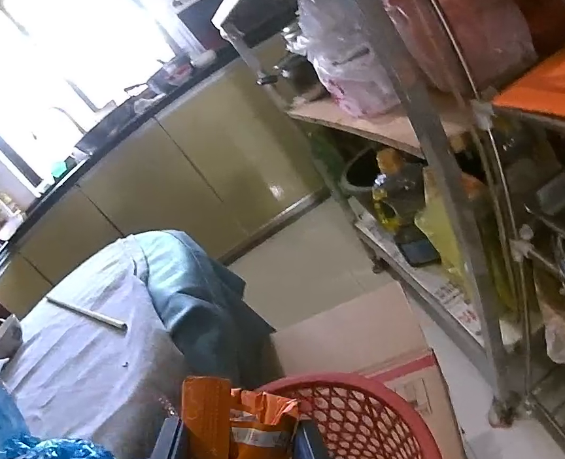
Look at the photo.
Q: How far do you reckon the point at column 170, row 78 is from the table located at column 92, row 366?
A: 56.9 inches.
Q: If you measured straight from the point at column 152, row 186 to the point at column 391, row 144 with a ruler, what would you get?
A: 49.4 inches.
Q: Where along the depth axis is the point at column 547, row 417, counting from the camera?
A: 22.2 inches.
